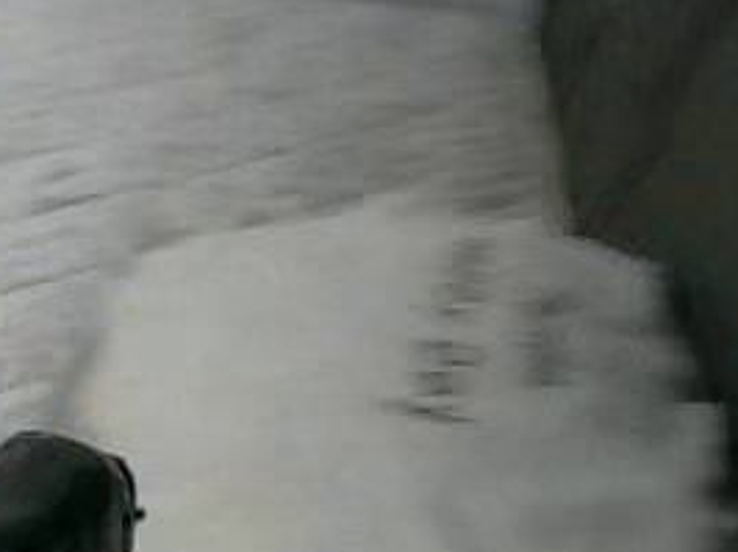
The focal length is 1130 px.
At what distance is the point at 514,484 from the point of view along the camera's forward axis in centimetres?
39.4

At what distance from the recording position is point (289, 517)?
0.376m

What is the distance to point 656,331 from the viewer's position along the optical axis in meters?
0.543

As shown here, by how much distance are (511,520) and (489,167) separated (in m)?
0.671

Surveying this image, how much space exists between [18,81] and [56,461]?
1.055 m

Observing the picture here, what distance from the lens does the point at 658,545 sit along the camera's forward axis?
388 millimetres

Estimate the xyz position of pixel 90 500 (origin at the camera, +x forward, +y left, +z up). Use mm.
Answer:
(89, 22, -18)

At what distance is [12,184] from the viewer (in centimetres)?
91.4

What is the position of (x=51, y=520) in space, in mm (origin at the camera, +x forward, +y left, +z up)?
(80, 23, -18)

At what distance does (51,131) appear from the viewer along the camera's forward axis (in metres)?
0.998

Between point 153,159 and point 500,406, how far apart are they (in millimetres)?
606

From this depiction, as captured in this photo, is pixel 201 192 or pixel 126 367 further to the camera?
pixel 201 192

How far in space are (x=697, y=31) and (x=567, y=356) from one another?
0.252 meters

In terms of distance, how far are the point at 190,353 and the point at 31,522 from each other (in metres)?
0.417

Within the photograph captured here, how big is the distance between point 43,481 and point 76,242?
2.585 feet

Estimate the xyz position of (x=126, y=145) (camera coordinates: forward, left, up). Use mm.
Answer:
(991, 209, 110)

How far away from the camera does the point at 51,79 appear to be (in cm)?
109.6

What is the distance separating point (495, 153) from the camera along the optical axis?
1.045 meters

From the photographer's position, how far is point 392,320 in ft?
1.580
